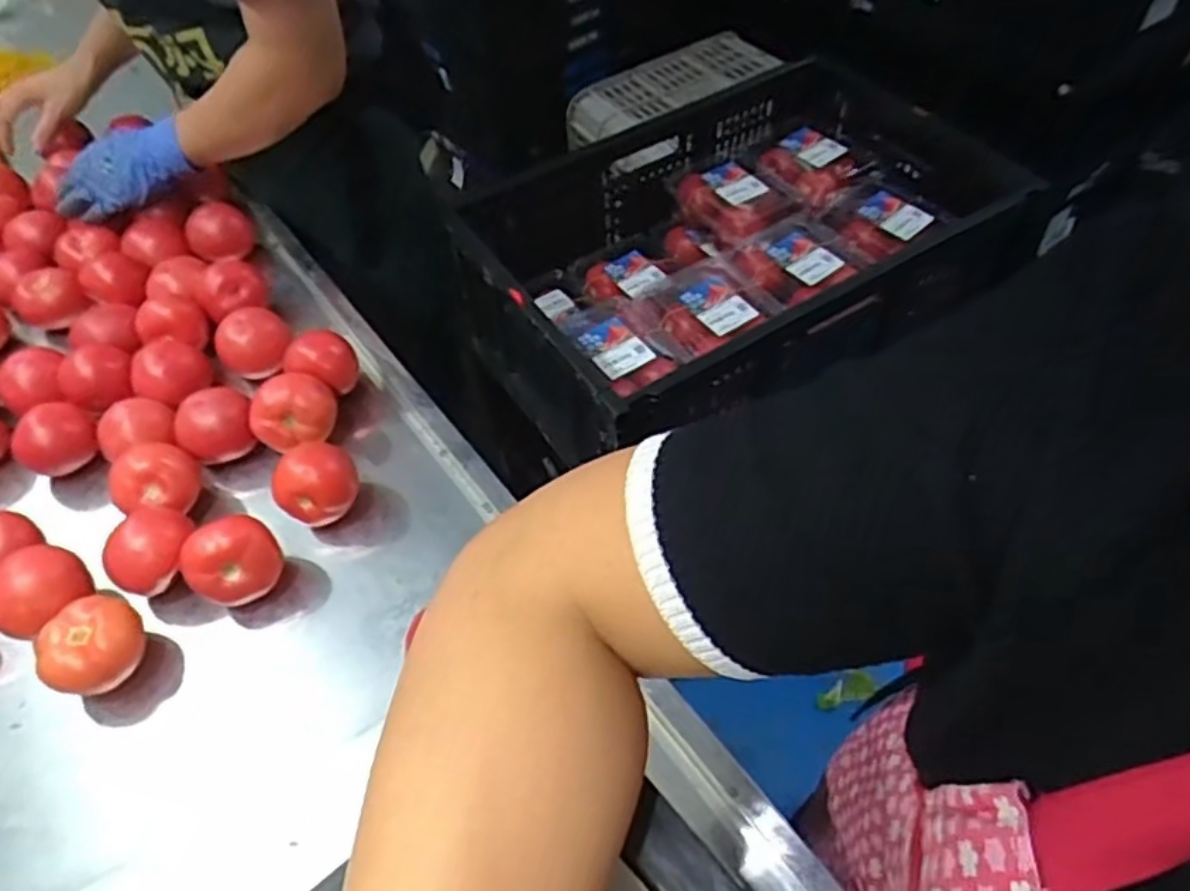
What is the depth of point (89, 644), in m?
0.560
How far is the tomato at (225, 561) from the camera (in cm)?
61.5
